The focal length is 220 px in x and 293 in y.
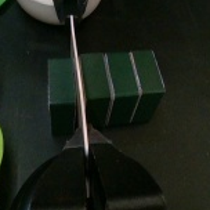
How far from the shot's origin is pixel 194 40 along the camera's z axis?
0.287 meters

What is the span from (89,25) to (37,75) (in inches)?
3.34

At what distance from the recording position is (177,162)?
21.1 centimetres

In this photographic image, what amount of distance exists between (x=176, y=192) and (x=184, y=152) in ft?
0.108

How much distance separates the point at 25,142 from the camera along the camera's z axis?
0.190 meters

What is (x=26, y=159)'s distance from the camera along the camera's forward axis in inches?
7.26

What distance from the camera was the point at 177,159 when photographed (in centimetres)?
21.2

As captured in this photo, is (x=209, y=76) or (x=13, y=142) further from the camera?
(x=209, y=76)

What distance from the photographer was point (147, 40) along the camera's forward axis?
0.897ft

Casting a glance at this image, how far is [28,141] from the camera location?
0.628 feet

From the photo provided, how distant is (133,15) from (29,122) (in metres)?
0.171

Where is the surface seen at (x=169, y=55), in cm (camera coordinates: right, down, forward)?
(7.6, -4.4, 26.9)

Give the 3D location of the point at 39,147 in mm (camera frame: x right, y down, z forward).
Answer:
(-60, 29, 192)

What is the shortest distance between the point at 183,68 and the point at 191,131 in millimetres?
63

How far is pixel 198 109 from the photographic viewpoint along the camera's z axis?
0.793ft

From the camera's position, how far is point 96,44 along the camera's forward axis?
0.257 m

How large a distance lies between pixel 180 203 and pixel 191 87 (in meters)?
0.103

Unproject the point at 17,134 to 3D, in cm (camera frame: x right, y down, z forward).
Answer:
(-8.1, 2.1, 19.2)

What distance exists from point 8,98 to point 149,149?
0.142 metres
